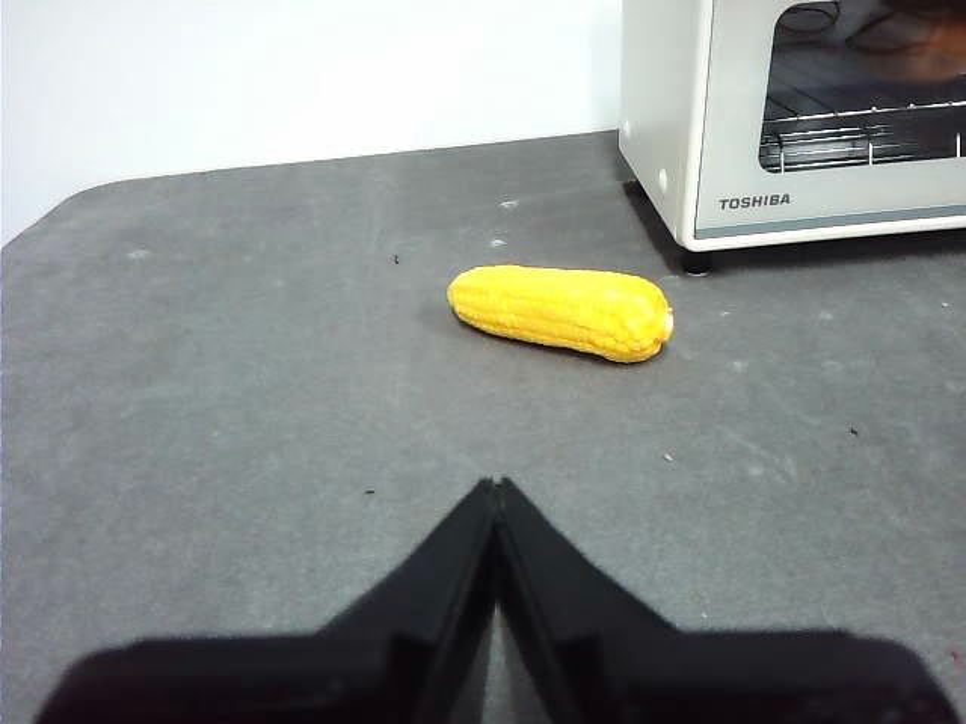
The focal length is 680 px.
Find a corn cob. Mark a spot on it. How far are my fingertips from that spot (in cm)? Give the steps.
Where the fingertips would meet: at (499, 527), depth ≈ 12.3 cm
Corn cob: at (612, 315), depth ≈ 34.4 cm
Forward = object depth - fingertip depth = 34.4 - 12.3 = 22.1 cm
Right of the fingertips ≈ 5.8 cm
Down from the fingertips ≈ -5.3 cm
Total distance = sqrt(forward^2 + right^2 + down^2) = sqrt(22.1^2 + 5.8^2 + (-5.3)^2) = 23.5 cm
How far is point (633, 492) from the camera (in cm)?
28.7
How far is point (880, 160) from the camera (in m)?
0.388
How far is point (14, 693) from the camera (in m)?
0.232
